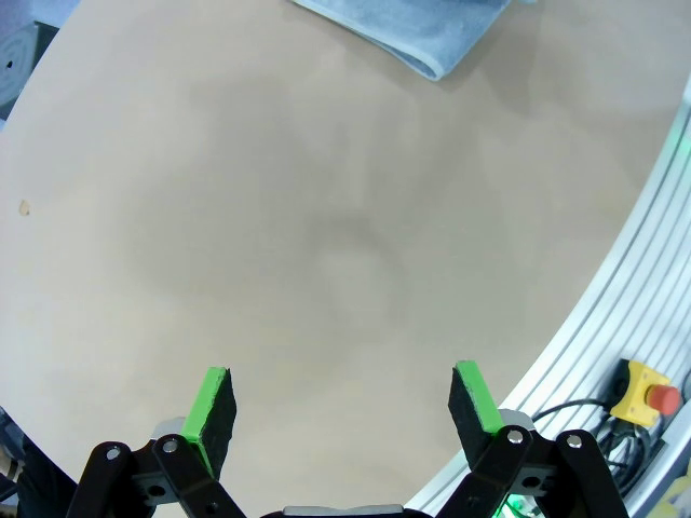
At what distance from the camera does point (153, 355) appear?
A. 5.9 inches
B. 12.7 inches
B. 12.7 inches

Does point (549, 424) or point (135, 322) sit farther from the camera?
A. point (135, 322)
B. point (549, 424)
B. point (549, 424)

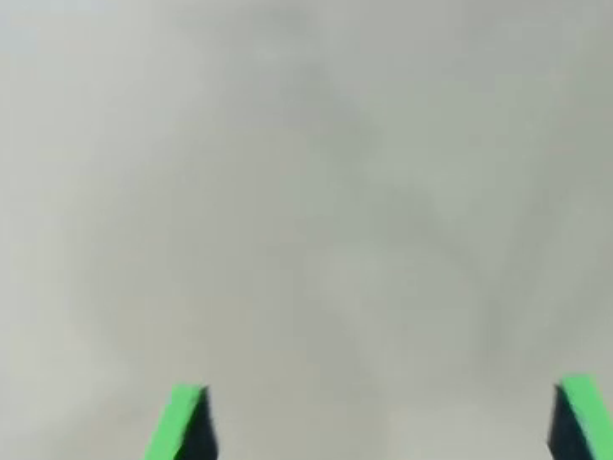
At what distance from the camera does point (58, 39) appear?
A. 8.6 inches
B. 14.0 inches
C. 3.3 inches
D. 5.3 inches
B. 14.0 inches

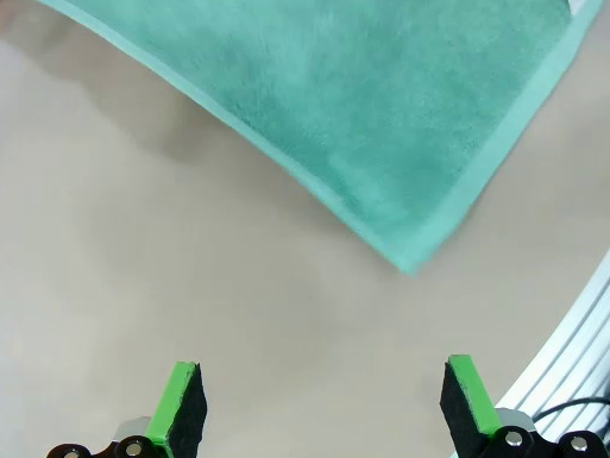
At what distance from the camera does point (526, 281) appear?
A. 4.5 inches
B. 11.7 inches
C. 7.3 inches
B. 11.7 inches

